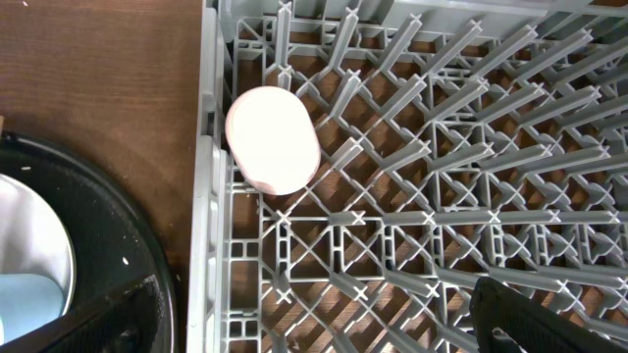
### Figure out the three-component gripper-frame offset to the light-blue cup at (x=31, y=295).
left by 21.2 cm, then down by 11.1 cm, then forward by 10.7 cm

